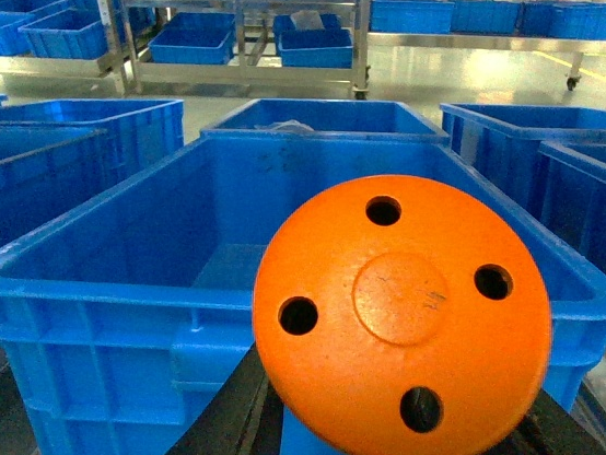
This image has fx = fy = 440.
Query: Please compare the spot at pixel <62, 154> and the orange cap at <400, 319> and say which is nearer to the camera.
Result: orange cap at <400, 319>
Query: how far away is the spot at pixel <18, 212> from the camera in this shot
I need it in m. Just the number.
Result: 0.458
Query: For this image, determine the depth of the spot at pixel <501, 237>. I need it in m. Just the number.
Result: 0.065
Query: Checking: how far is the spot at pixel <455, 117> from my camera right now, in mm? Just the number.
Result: 897
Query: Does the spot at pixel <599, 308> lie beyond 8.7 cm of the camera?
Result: Yes.
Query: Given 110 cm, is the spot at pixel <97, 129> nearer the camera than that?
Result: Yes.
